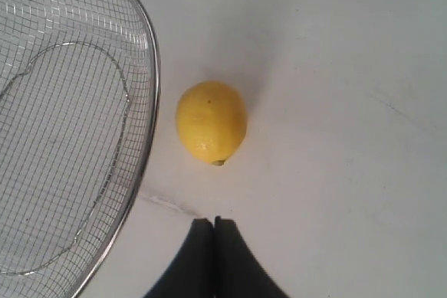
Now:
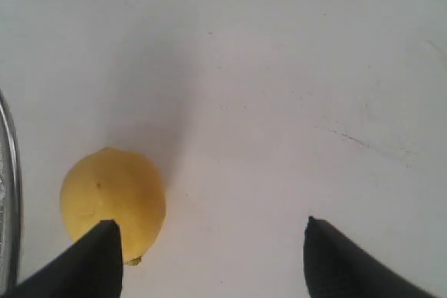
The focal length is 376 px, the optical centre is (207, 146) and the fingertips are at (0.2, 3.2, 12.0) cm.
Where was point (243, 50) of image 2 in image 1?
[320, 28]
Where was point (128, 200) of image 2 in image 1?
[226, 117]
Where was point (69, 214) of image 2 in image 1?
[183, 118]
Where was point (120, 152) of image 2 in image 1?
[223, 85]
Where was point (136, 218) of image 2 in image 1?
[230, 130]
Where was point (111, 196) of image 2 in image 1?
[217, 110]
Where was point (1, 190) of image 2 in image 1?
[127, 102]
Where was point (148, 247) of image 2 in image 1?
[231, 154]
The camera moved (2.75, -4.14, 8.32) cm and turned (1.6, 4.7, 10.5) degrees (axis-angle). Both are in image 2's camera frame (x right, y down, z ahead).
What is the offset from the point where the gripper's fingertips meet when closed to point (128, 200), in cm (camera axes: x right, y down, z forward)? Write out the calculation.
Same point in image 1: (226, 117)
Lens distortion: small
Corrected for the turn = (226, 117) rotated by (-1.6, -4.7, -10.5) degrees = (191, 127)
Disparity in y = 127 - 200 = -73 px
Pixels from centre = 127 - 146 = -19 px
Depth = (focal length * move down - pixels from centre * move ahead) / disparity = (376 * (-4.14) - (-19) * 8.32) / (-73) = (-1556.64 - (-158.08)) / (-73) = -1398.56 / (-73) = 19.2 cm
Right of the camera = (x - centre x) * depth / focal length = (128 - 207) * 19.2 / 376 = -4.0 cm
Down from the camera = (y - centre y) * depth / focal length = (200 - 146) * 19.2 / 376 = 2.8 cm
Offset = (right, down, depth) - fingertips = (-4.0, 2.8, 19.2) - (0.2, 3.2, 12.0) = (-4.2, -0.4, 7.2) cm
Would the fingertips close on that exact spot? no
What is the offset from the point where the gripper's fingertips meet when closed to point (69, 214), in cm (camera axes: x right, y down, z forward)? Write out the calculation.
Same point in image 1: (183, 118)
Lens distortion: small
Corrected for the turn = (183, 118) rotated by (-1.6, -4.7, -10.5) degrees = (148, 136)
Disparity in x = 148 - 69 = 79 px
Pixels from centre = 148 - 207 = -59 px
Depth = (focal length * move right - pixels from centre * move ahead) / disparity = (376 * 2.75 - (-59) * 8.32) / 79 = (1034 - (-490.88)) / 79 = 1524.88 / 79 = 19.3 cm
Right of the camera = (x - centre x) * depth / focal length = (69 - 207) * 19.3 / 376 = -7.1 cm
Down from the camera = (y - centre y) * depth / focal length = (214 - 146) * 19.3 / 376 = 3.5 cm
Offset = (right, down, depth) - fingertips = (-7.1, 3.5, 19.3) - (0.2, 3.2, 12.0) = (-7.3, 0.3, 7.3) cm
Would the fingertips close on that exact spot? no
